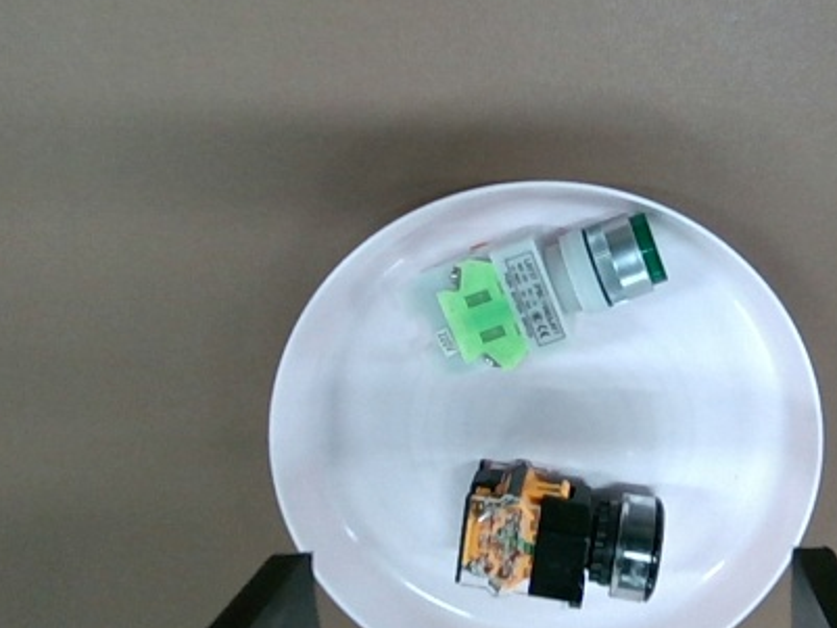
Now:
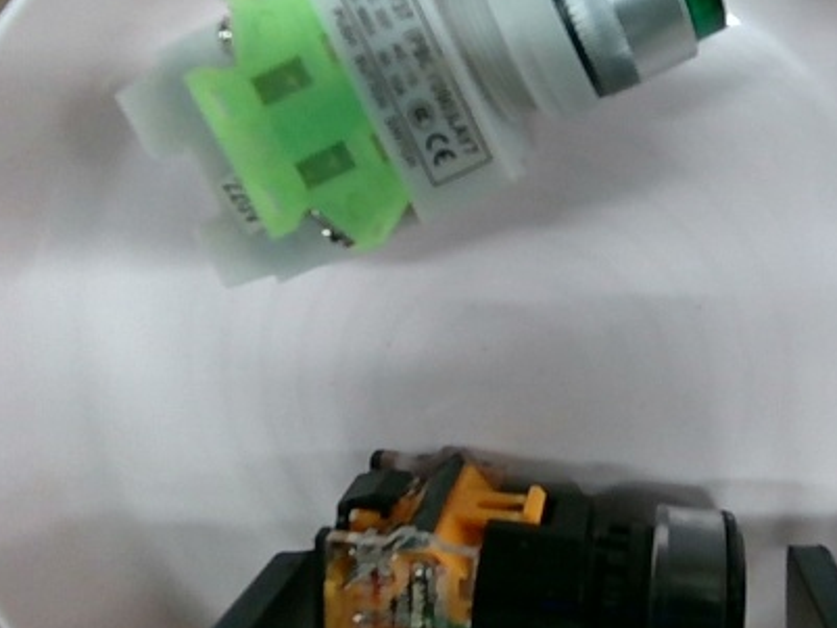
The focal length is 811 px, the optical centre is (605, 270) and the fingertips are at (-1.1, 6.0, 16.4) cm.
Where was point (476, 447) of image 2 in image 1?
[533, 459]
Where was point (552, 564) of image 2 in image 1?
[574, 517]
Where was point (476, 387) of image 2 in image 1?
[537, 428]
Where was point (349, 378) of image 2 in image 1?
[474, 422]
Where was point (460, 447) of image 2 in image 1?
[525, 459]
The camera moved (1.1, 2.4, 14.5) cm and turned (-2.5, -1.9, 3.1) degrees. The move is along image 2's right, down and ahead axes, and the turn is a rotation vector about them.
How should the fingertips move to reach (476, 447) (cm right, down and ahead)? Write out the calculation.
In image 1: (533, 459)
Lens distortion: small
Corrected for the turn = (533, 459) rotated by (2.5, 1.9, -3.1) degrees = (570, 425)
Disparity in x = 570 - 476 = 94 px
Pixels from centre = 570 - 605 = -35 px
Depth = (focal length * move right - pixels from centre * move ahead) / disparity = (811 * 1.1 - (-35) * 14.5) / 94 = (892.1 - (-507.5)) / 94 = 1399.6 / 94 = 14.9 cm
Right of the camera = (x - centre x) * depth / focal length = (476 - 605) * 14.9 / 811 = -2.4 cm
Down from the camera = (y - centre y) * depth / focal length = (447 - 270) * 14.9 / 811 = 3.3 cm
From the fingertips = (right, down, depth) - fingertips = (-2.4, 3.3, 14.9) - (-1.1, 6.0, 16.4) = (-1.3, -2.7, -1.5) cm
Between the fingers? no
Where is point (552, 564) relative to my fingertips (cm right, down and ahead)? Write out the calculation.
In image 1: (574, 517)
Lens distortion: small
Corrected for the turn = (574, 517) rotated by (2.5, 1.9, -3.1) degrees = (613, 479)
Disparity in y = 479 - 564 = -85 px
Pixels from centre = 479 - 270 = 209 px
Depth = (focal length * move down - pixels from centre * move ahead) / disparity = (811 * 2.4 - 209 * 14.5) / (-85) = (1946.4 - 3030.5) / (-85) = -1084.1 / (-85) = 12.8 cm
Right of the camera = (x - centre x) * depth / focal length = (552 - 605) * 12.8 / 811 = -0.8 cm
Down from the camera = (y - centre y) * depth / focal length = (564 - 270) * 12.8 / 811 = 4.6 cm
From the fingertips = (right, down, depth) - fingertips = (-0.8, 4.6, 12.8) - (-1.1, 6.0, 16.4) = (0.3, -1.4, -3.6) cm
Between the fingers? maybe
